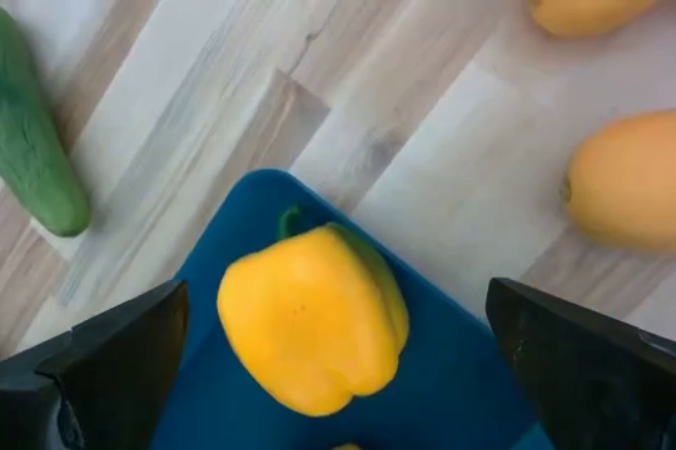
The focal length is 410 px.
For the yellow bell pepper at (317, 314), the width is 7.6 centimetres.
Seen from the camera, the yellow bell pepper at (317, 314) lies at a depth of 15.8 centimetres.
